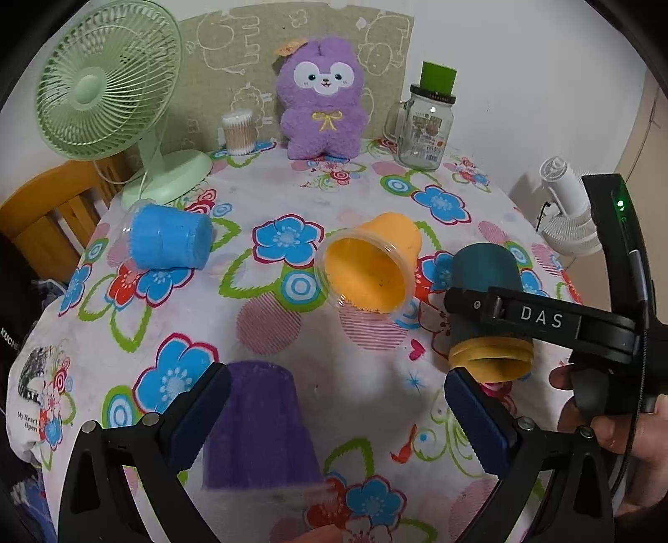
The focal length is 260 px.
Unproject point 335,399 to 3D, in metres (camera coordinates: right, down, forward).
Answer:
(-0.001, 0.077, 0.172)

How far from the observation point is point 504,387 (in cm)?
17.7

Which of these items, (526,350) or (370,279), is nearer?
(526,350)

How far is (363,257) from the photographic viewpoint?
214 millimetres

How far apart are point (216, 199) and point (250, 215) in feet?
0.230

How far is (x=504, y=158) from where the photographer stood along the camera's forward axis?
1.725 feet

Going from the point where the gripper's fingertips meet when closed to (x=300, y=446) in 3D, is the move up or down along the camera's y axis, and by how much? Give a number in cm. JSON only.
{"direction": "down", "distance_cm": 4.2}

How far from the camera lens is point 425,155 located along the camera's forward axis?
1.144 ft

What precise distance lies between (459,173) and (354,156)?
0.195 m

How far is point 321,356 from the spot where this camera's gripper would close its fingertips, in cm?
6.2

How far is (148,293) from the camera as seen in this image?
211mm

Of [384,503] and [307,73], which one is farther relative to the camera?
[307,73]

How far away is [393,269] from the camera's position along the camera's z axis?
0.204 metres

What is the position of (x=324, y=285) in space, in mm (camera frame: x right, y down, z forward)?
(-11, -5, 228)

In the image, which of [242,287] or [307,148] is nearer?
[242,287]

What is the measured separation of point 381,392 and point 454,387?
0.088 metres

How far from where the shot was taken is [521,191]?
0.630 m

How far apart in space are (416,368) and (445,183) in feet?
1.030

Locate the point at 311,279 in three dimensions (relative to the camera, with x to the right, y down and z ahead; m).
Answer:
(-0.023, -0.011, 0.232)

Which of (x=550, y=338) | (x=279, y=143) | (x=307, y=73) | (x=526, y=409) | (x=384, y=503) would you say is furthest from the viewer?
(x=279, y=143)

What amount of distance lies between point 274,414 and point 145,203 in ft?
0.745

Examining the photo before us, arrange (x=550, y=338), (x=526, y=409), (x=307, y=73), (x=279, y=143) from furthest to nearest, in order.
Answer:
(x=279, y=143)
(x=307, y=73)
(x=526, y=409)
(x=550, y=338)

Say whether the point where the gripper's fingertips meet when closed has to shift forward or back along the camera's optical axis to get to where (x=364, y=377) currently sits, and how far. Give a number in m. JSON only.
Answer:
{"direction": "forward", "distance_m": 0.052}

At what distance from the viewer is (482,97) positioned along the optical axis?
1.255ft

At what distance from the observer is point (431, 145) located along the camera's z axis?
1.092 ft

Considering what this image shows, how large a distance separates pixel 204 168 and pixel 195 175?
2.5cm

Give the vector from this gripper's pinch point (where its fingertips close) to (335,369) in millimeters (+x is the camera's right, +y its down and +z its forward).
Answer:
(-1, 23, 54)
